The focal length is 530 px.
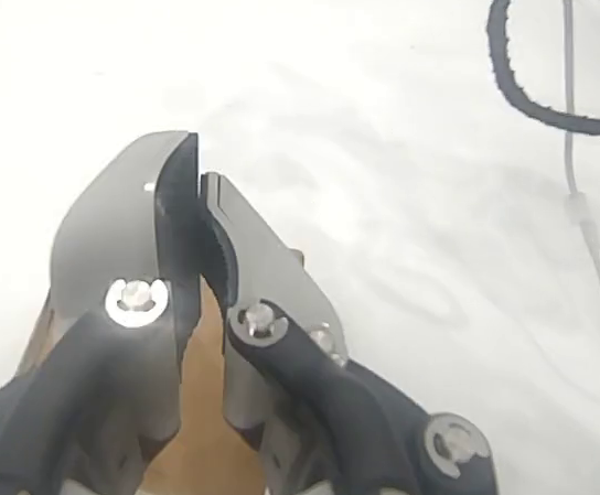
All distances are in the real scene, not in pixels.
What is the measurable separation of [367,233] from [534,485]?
0.138m

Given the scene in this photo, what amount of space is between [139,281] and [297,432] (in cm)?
3.5

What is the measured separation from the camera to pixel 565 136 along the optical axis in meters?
0.393

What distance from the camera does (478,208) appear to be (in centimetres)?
33.7

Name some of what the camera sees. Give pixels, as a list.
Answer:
- carton (190, 429)

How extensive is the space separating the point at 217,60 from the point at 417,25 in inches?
7.29

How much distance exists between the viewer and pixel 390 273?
0.976 feet

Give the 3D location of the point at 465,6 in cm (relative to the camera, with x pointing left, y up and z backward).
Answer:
(-15.5, 22.5, -49.9)

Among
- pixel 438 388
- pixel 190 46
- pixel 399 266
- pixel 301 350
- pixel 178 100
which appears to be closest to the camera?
pixel 301 350

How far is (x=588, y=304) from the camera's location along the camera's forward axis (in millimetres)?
305

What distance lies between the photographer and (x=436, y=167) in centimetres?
35.5

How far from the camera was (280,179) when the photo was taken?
12.94 inches

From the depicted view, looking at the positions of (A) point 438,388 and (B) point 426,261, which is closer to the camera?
(A) point 438,388

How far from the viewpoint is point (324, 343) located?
93mm

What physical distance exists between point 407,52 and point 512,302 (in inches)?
9.23

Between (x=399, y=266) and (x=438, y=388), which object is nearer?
(x=438, y=388)

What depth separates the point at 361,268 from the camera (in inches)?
11.66

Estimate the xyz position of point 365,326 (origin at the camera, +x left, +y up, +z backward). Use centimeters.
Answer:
(-3.1, -3.8, -27.5)
